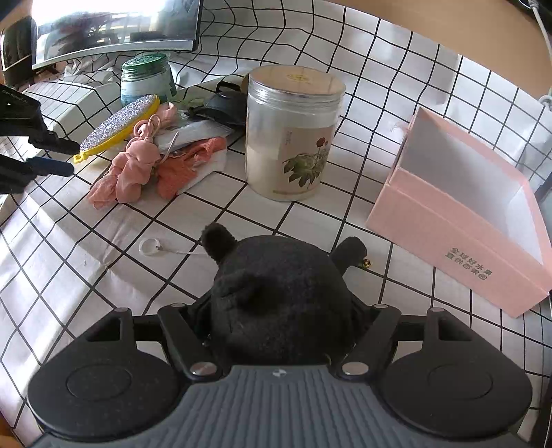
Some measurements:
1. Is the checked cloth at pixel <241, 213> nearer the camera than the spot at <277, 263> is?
No
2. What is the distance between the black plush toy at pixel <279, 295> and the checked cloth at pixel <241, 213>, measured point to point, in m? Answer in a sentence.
From the black plush toy at pixel <279, 295> to the checked cloth at pixel <241, 213> it is 0.131m.
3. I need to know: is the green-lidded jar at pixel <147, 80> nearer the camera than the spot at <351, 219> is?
No
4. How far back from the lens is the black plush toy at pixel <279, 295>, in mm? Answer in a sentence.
In this image, the depth of the black plush toy at pixel <279, 295> is roughly 93mm.
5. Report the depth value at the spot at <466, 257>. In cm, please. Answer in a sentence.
Relative to the camera, the spot at <466, 257> sits at a depth of 17.1cm.
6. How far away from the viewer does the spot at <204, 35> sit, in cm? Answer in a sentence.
The distance between the lens and the spot at <204, 35> is 33.5cm.
